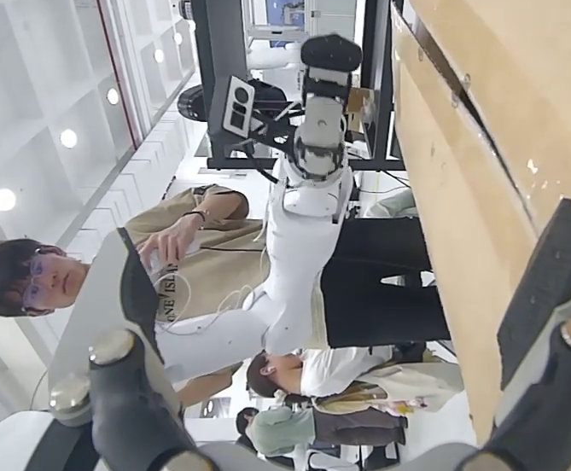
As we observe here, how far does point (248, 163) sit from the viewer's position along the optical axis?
0.833 m

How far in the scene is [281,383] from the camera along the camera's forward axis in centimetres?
141.6

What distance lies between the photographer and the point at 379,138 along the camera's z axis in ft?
2.676

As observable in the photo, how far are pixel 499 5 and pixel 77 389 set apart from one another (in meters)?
0.174

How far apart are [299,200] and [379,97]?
1.197 feet

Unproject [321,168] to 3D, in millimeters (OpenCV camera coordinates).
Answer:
(39, -72, 466)

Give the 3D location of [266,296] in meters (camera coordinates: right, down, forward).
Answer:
(-0.029, 0.100, 0.694)

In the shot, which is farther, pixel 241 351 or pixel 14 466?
pixel 241 351

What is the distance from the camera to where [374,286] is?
97.5 cm

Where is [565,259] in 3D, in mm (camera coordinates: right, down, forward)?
(57, 6, 78)

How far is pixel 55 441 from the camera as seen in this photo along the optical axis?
82 millimetres

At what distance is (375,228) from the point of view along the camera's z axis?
1.002 metres

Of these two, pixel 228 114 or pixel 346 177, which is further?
pixel 346 177

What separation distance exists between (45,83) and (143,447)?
216.44 inches

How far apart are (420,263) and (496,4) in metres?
0.885

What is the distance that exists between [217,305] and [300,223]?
48.2cm

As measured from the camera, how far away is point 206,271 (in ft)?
3.381

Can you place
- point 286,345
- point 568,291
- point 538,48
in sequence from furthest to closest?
point 286,345 → point 538,48 → point 568,291

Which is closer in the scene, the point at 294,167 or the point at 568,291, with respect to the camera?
the point at 568,291

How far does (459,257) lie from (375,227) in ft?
2.715

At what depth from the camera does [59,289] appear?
1.177m

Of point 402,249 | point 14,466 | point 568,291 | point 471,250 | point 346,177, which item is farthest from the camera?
point 402,249

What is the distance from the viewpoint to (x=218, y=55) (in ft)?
2.449
